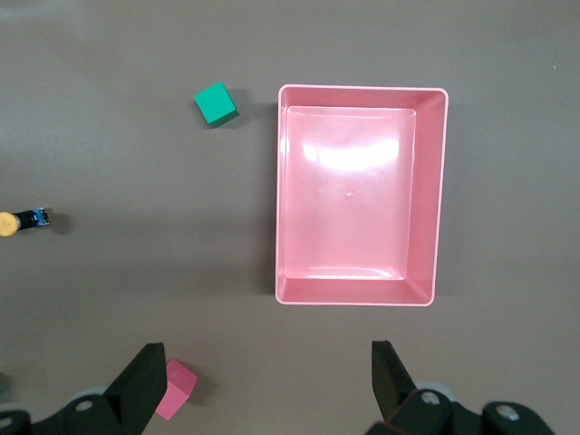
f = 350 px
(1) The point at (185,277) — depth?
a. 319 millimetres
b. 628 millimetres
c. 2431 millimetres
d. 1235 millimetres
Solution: b
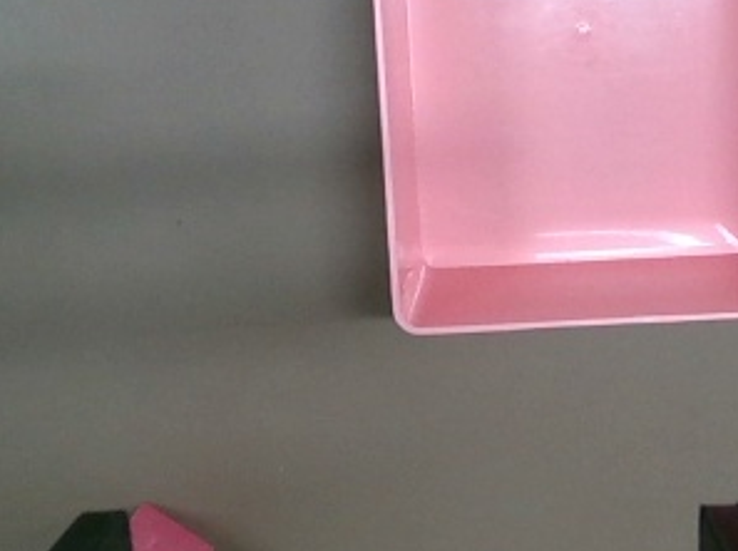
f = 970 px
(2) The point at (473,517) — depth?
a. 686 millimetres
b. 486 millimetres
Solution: a
